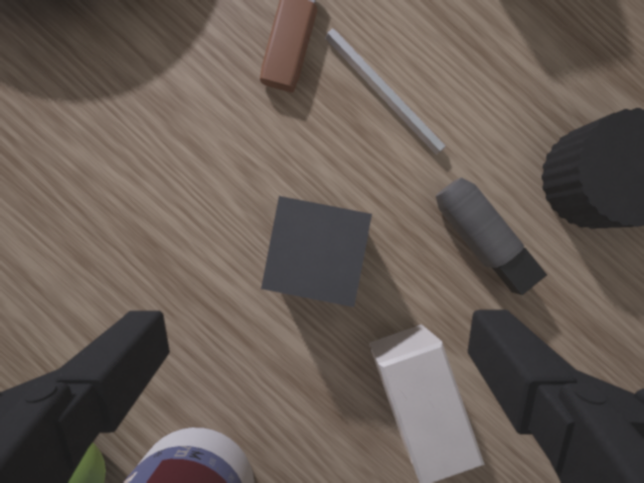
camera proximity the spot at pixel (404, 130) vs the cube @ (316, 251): The cube @ (316, 251).
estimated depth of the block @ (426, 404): 0.139 meters.
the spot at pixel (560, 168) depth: 0.157 meters.
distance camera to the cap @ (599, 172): 0.146 meters.
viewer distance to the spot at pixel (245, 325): 0.170 meters.
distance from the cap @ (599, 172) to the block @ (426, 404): 0.120 meters.
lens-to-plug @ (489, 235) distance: 0.152 meters.
